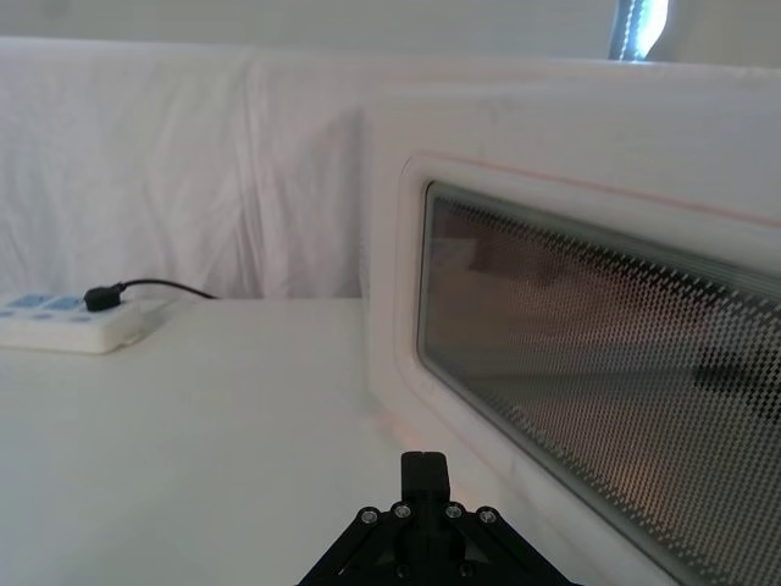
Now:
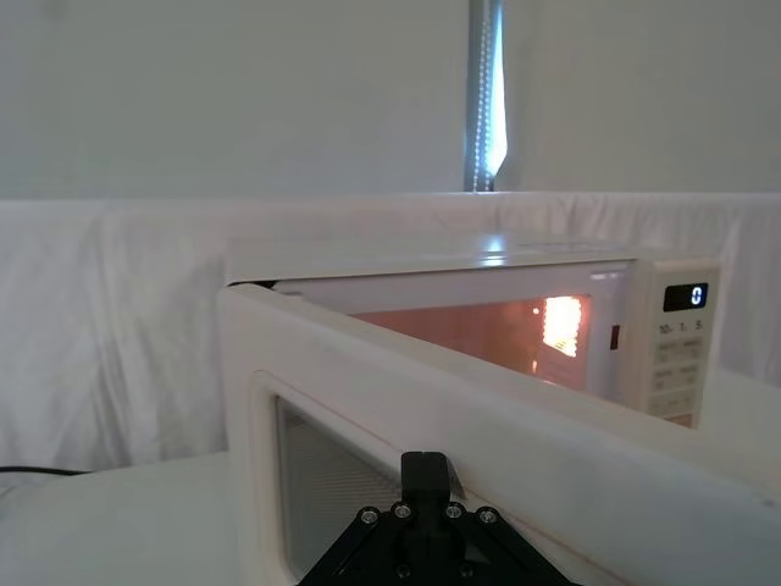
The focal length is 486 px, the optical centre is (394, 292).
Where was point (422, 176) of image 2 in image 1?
[561, 52]
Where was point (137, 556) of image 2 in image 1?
[276, 359]
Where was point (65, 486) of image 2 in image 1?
[213, 306]
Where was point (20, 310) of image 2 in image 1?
[178, 149]
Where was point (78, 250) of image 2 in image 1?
[228, 94]
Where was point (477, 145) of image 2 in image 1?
[630, 17]
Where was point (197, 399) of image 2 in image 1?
[323, 251]
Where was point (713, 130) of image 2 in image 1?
out of view
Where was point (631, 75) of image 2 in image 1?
out of view
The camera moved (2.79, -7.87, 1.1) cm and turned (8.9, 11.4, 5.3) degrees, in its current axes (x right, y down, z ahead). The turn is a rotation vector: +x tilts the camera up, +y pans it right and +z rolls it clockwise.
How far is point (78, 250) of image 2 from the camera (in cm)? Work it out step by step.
Same point in image 1: (228, 94)
Lens distortion: small
With the camera's turn undone = (228, 94) rotated by (-8.9, -11.4, -5.3) degrees = (107, 184)
Shift in y = 184 − 250 = -66 px
Pixels from centre = 184 − 292 = -108 px
Depth = (focal length × move down − pixels from centre × move ahead) ÷ shift = (486 × (-7.87) − (-108) × 1.1) ÷ (-66) = (-3824.82 − (-118.8)) ÷ (-66) = -3706.02 ÷ (-66) = 56.2 cm
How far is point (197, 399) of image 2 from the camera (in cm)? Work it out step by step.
Same point in image 1: (323, 251)
Lens distortion: small
With the camera's turn undone = (323, 251) rotated by (-8.9, -11.4, -5.3) degrees = (220, 338)
Shift in y = 338 − 399 = -61 px
Pixels from centre = 338 − 292 = 46 px
Depth = (focal length × move down − pixels from centre × move ahead) ÷ shift = (486 × (-7.87) − 46 × 1.1) ÷ (-61) = (-3824.82 − 50.6) ÷ (-61) = -3875.42 ÷ (-61) = 63.5 cm
